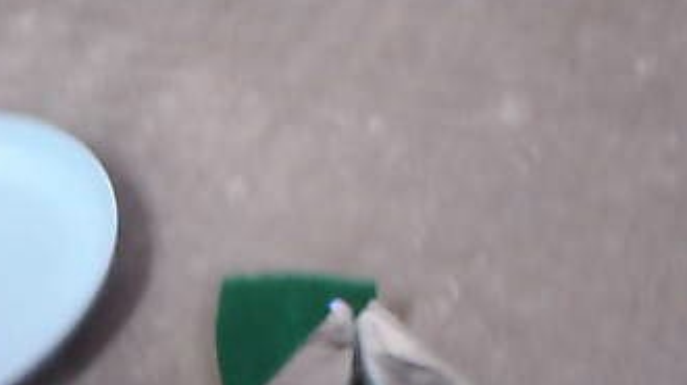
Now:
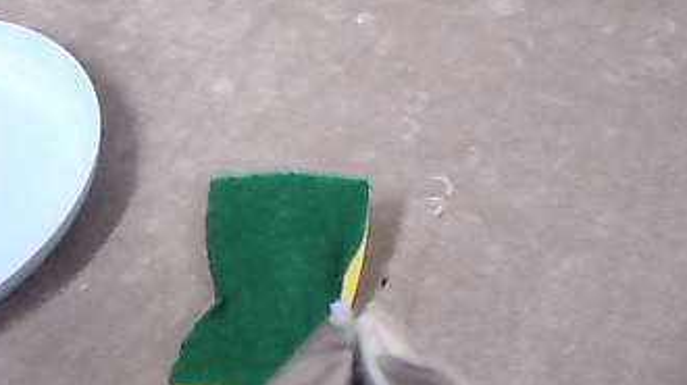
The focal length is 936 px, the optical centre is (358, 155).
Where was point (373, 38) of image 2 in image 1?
[384, 144]
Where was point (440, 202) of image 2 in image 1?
[446, 306]
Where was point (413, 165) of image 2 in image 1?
[420, 268]
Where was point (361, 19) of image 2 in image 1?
[372, 126]
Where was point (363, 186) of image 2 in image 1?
[372, 286]
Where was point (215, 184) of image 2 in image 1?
[227, 283]
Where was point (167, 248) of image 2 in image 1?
[177, 345]
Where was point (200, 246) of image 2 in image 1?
[210, 344]
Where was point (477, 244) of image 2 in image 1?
[483, 349]
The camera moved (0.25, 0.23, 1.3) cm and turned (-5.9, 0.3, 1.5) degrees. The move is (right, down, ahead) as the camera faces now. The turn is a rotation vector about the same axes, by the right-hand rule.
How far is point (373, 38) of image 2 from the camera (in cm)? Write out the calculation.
Match in image 1: (384, 144)
Lens distortion: small
Corrected for the turn = (384, 144) rotated by (5.9, -0.3, -1.5) degrees = (378, 47)
Disparity in y = 47 - 38 = 9 px, too small to triangulate
Depth ≈ 49.3 cm
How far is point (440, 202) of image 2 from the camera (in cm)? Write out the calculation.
Match in image 1: (446, 306)
Lens distortion: small
Corrected for the turn = (446, 306) rotated by (5.9, -0.3, -1.5) degrees = (443, 206)
Disparity in y = 206 - 202 = 4 px, too small to triangulate
Depth ≈ 41.9 cm
